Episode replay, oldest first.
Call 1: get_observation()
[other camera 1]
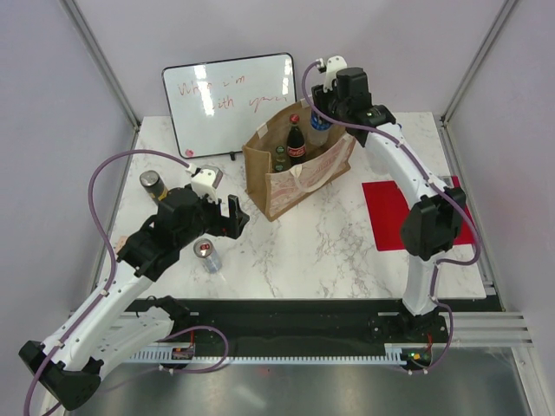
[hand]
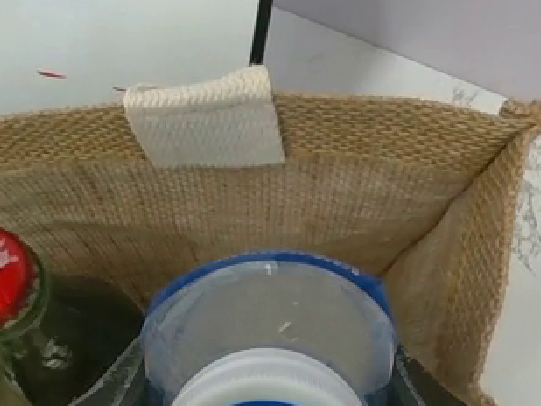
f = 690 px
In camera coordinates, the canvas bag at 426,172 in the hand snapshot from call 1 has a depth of 0.197 metres.
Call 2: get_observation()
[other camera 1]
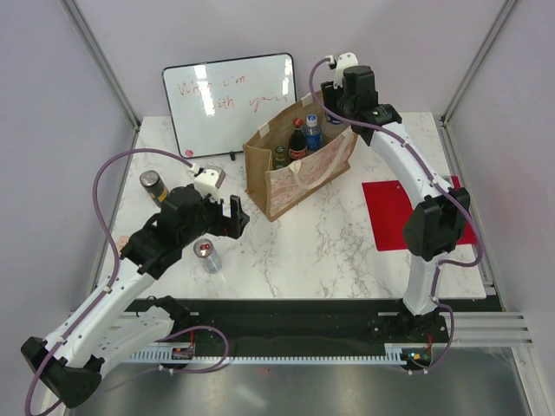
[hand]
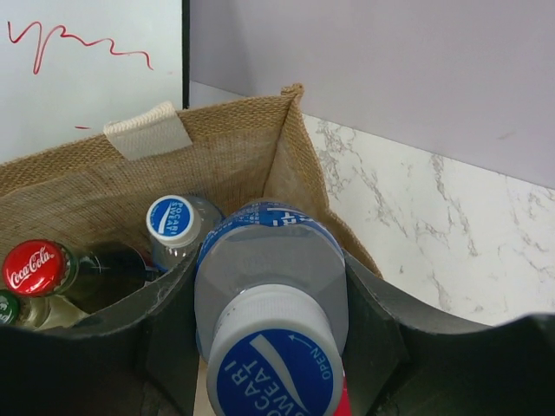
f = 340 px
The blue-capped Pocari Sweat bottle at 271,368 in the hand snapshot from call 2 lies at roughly 0.083 metres from the camera.
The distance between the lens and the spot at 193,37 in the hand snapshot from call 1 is 0.330 metres.
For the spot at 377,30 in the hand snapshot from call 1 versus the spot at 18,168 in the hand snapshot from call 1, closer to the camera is the spot at 18,168 in the hand snapshot from call 1.
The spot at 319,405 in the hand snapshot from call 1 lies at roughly 0.096 metres from the camera.
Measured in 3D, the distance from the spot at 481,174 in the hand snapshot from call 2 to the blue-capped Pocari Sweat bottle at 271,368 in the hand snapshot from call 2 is 0.509 metres.
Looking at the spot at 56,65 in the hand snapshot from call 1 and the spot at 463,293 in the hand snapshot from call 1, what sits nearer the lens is the spot at 463,293 in the hand snapshot from call 1.
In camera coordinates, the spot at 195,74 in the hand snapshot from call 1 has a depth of 0.341 metres.
